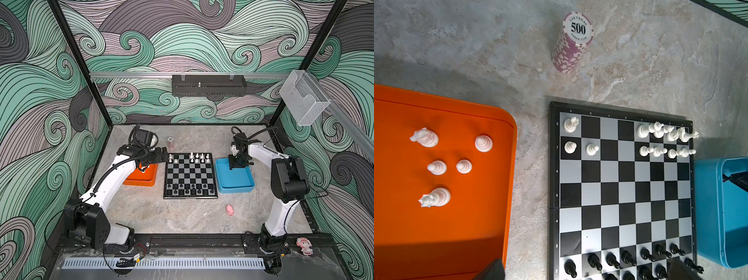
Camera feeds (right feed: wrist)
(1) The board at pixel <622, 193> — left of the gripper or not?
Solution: No
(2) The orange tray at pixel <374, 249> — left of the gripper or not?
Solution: Yes
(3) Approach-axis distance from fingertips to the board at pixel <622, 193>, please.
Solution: Roughly 0.178 m.
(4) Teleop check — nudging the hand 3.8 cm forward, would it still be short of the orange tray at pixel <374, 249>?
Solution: Yes
